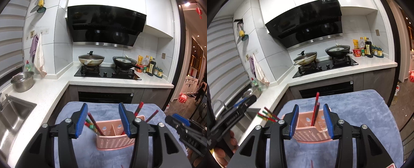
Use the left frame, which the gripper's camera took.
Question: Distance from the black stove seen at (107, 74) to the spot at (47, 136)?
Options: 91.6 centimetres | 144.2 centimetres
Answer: 91.6 centimetres

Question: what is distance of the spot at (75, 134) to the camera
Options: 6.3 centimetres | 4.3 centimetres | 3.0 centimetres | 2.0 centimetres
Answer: 6.3 centimetres

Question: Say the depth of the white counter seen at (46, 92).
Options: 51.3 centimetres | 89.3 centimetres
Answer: 51.3 centimetres

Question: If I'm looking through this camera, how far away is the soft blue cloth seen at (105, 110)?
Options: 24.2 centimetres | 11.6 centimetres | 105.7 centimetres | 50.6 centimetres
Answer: 50.6 centimetres

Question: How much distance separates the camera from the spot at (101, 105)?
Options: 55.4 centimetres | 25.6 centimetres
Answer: 55.4 centimetres

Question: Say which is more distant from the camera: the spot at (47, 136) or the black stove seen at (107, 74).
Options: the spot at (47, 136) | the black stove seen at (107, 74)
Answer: the black stove seen at (107, 74)

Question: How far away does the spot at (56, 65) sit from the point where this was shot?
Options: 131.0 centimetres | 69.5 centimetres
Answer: 69.5 centimetres

